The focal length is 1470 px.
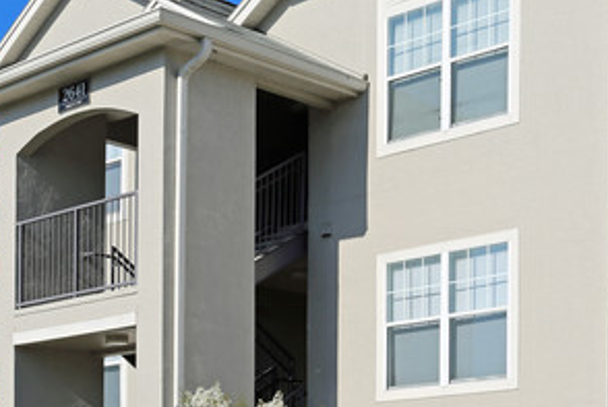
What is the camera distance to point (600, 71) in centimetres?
1583

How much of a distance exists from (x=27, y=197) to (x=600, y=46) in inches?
320

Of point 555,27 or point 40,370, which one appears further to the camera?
point 40,370

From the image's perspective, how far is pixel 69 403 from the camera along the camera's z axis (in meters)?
19.6

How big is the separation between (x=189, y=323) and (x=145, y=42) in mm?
3322

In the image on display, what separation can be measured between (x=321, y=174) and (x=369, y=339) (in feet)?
7.86

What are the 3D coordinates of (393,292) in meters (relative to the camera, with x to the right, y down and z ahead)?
(1.09, 1.07, 17.75)

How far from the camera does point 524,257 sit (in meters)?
16.3

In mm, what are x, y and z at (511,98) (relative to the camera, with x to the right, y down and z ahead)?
(2367, -1201, 16758)

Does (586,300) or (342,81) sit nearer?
(586,300)

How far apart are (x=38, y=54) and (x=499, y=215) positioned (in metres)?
7.20

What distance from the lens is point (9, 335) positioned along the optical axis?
762 inches

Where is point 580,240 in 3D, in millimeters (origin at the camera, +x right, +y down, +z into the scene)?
(2962, 399, 15774)

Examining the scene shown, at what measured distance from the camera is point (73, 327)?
18.3 m

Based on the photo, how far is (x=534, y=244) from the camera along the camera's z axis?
16198 mm

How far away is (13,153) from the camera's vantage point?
19814 mm

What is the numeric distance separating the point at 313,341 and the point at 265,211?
250cm

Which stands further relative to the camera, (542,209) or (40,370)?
(40,370)

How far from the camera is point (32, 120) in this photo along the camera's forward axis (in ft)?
64.2

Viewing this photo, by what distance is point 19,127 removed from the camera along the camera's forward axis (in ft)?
64.8

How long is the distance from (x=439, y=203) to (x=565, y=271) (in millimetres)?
2059
